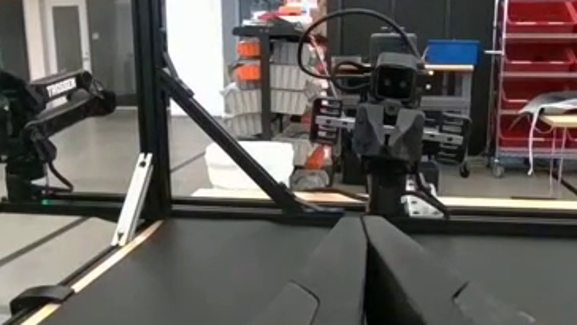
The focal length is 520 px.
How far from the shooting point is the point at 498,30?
4321 mm

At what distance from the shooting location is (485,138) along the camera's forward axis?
14.842ft

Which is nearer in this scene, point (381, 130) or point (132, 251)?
point (381, 130)

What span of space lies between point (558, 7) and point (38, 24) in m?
4.72

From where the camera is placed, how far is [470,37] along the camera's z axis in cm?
441.0

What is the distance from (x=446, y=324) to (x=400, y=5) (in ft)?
15.76

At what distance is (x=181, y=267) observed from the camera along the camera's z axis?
88mm

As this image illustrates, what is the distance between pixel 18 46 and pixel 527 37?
467.8cm

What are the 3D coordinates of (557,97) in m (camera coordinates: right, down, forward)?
(1.444, -0.350, 2.677)

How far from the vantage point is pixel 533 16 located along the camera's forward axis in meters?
4.17

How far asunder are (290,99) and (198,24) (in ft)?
9.32

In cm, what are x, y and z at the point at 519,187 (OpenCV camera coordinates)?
(176.3, 19.2, 384.4)

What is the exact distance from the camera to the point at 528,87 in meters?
4.21

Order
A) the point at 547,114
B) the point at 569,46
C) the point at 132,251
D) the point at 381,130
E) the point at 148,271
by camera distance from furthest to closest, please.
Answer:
the point at 569,46
the point at 547,114
the point at 132,251
the point at 381,130
the point at 148,271

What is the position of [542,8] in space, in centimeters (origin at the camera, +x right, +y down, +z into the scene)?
(212.4, -128.4, 414.0)

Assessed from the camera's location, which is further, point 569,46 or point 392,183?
point 569,46

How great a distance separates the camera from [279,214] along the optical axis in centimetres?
78.5

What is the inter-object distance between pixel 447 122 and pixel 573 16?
13.844 ft

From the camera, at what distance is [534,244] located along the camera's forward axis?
0.09 metres

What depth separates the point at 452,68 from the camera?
164.32 inches

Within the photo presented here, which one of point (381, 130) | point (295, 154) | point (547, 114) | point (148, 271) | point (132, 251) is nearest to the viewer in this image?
point (148, 271)

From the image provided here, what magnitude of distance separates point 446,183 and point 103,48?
11.242 ft

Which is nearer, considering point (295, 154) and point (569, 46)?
point (295, 154)
